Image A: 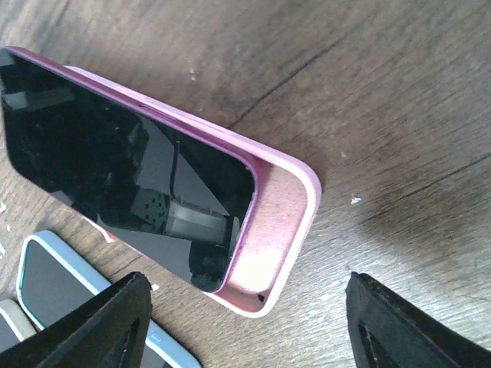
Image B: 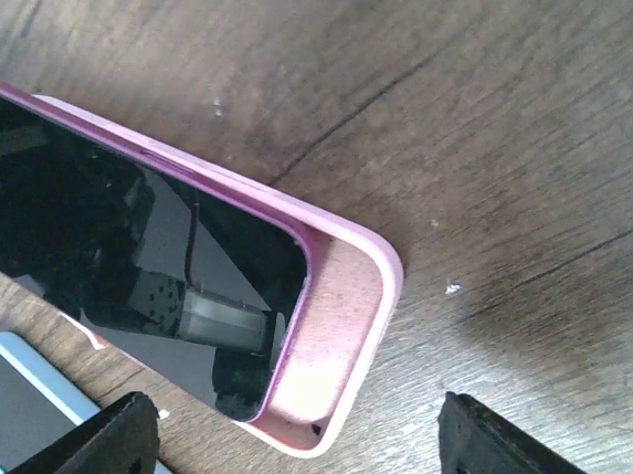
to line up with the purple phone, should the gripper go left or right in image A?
left
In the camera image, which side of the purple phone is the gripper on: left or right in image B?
right
